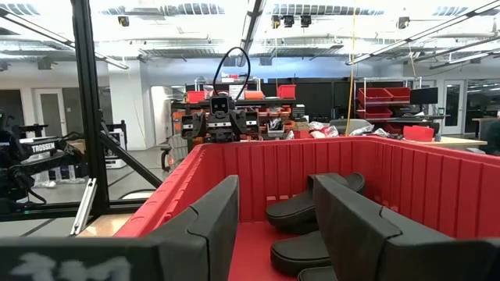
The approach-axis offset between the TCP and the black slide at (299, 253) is 23.6 centimeters.
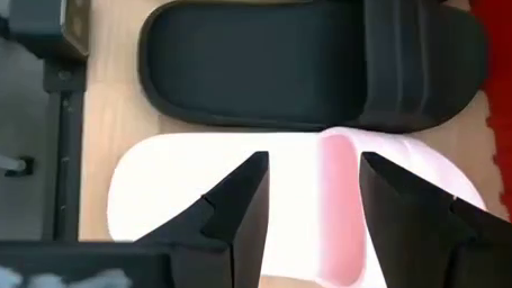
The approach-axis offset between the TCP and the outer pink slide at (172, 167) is 9.5 centimeters.
